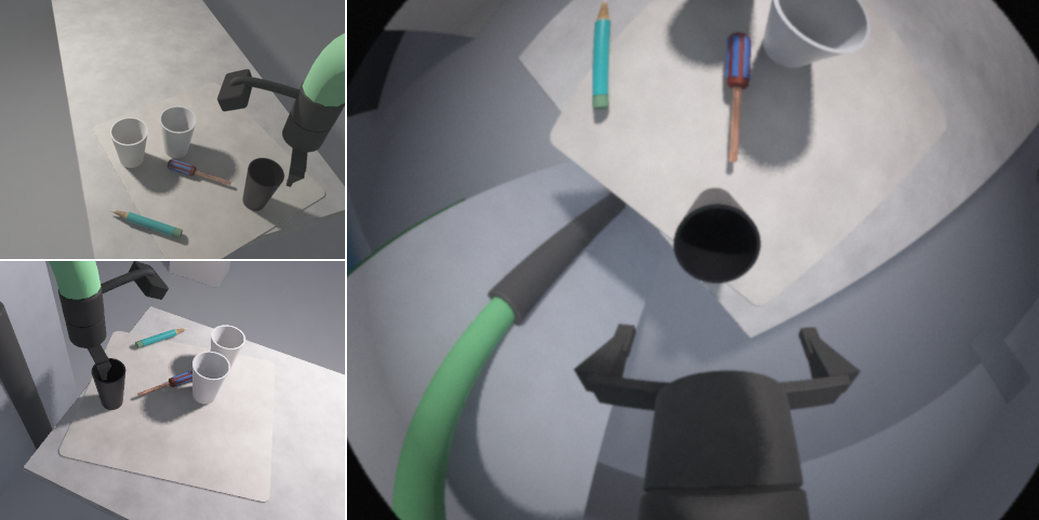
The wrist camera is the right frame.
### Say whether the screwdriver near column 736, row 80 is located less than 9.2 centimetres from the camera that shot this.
No.

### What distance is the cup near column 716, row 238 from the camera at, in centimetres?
Looks like 25.0 centimetres.

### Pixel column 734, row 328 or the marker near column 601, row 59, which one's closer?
The marker near column 601, row 59, by the look of it.

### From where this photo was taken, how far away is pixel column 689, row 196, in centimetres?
Roughly 26.7 centimetres from the viewpoint.

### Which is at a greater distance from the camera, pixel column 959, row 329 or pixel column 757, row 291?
Pixel column 959, row 329 is deeper.

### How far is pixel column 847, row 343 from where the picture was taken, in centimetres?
Maybe 128.2 centimetres.

